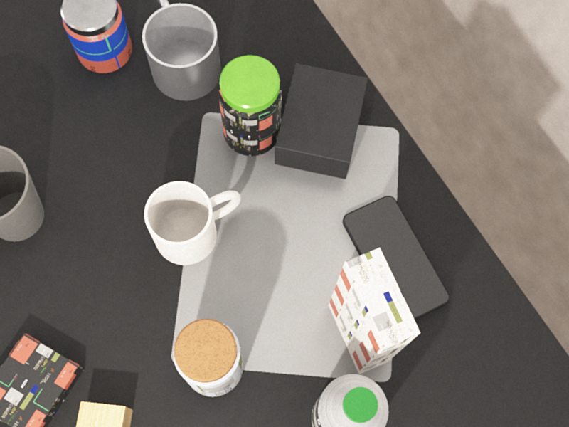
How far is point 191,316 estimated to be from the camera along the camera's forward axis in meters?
0.841

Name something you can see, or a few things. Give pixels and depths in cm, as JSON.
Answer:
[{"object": "mug", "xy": [182, 46], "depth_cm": 95.2}, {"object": "box", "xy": [320, 121], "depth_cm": 86.8}]

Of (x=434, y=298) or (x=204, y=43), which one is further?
(x=204, y=43)

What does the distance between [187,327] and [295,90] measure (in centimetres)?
32.6

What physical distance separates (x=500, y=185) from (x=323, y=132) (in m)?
0.622

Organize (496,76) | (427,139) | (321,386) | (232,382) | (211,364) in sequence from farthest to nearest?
(427,139)
(496,76)
(321,386)
(232,382)
(211,364)

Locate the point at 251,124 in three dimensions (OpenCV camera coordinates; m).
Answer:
(-0.037, -0.098, 0.820)

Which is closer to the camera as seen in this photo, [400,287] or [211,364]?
[211,364]

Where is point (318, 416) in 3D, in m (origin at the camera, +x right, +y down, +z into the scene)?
(0.033, 0.193, 0.701)

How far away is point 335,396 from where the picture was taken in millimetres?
675

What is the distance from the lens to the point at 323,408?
68.4 cm

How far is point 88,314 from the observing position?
0.840m

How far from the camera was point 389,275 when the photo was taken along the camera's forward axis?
0.667 m

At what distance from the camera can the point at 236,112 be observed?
2.638 feet

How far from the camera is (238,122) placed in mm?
820

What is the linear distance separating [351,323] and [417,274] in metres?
0.138

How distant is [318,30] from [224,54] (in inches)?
5.02

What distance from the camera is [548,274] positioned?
1381 millimetres
